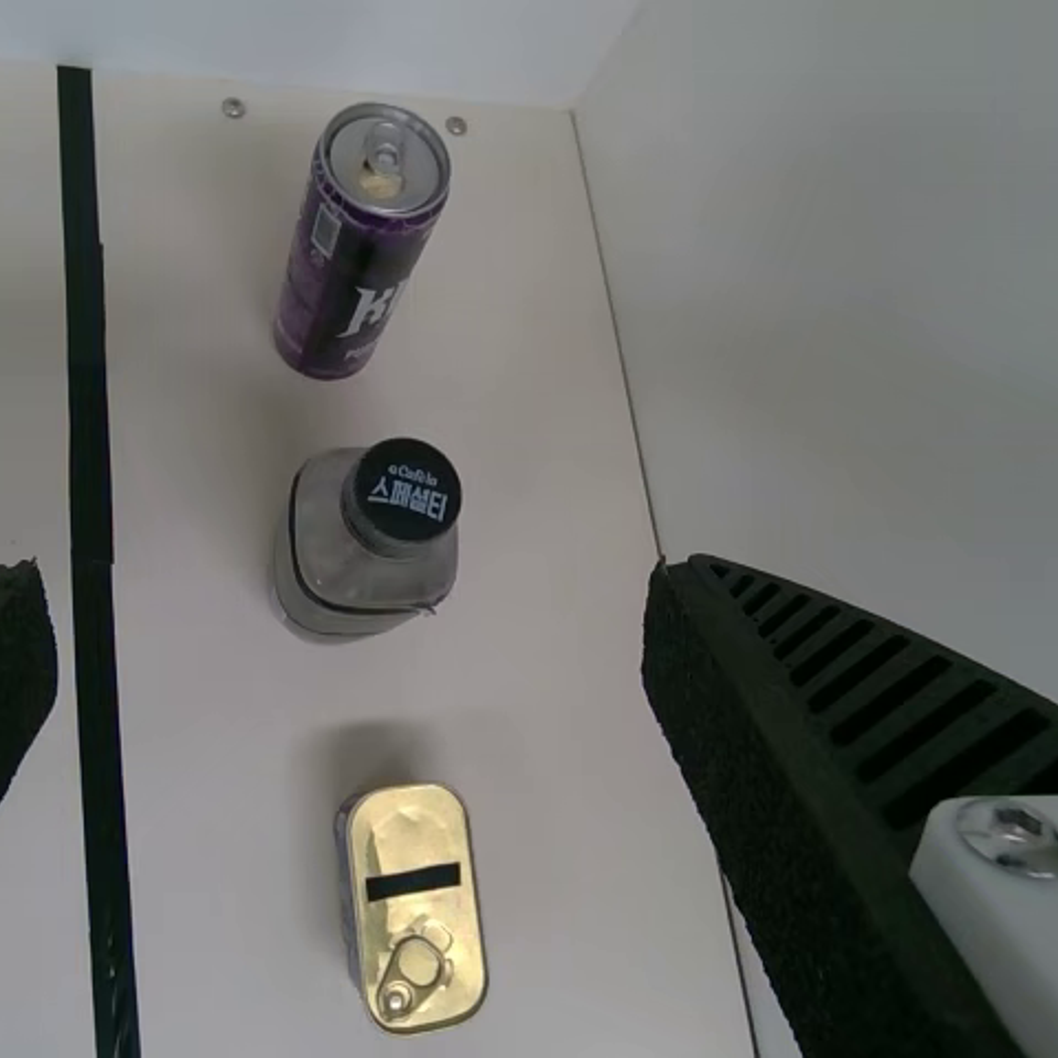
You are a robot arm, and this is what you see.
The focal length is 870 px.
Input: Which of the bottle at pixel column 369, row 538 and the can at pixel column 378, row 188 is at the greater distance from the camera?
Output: The can
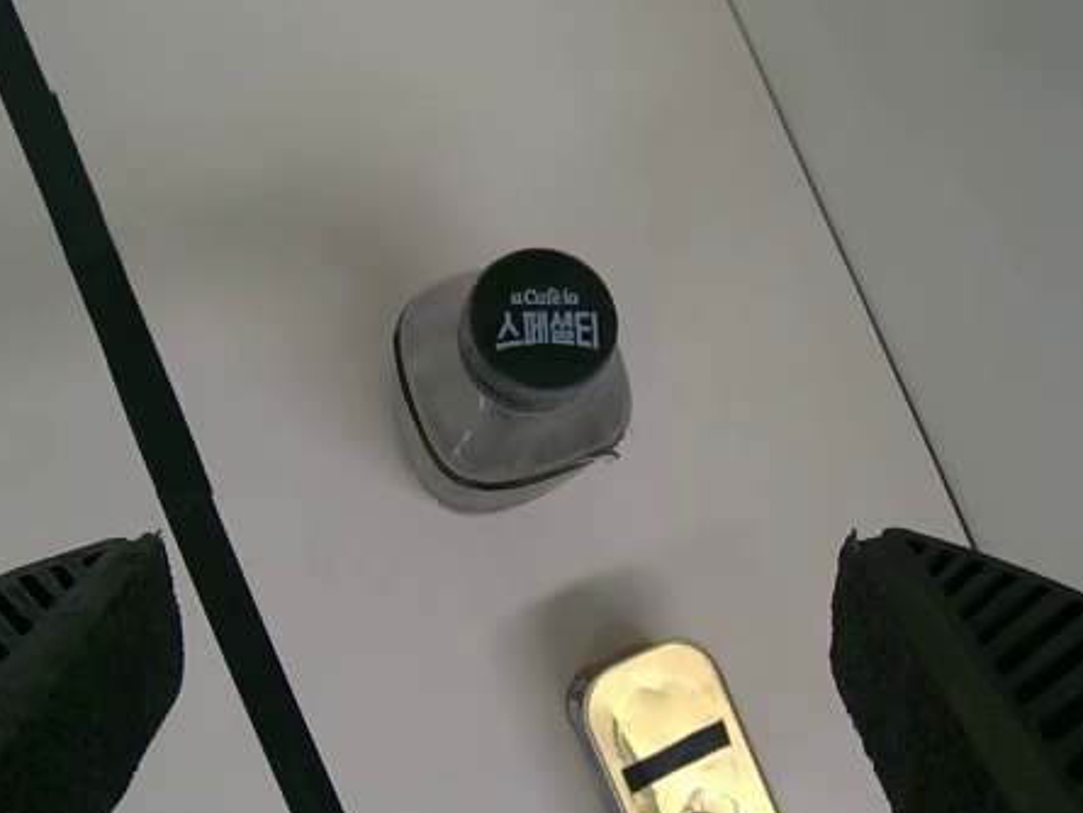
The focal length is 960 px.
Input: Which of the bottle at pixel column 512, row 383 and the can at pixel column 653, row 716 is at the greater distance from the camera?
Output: The can
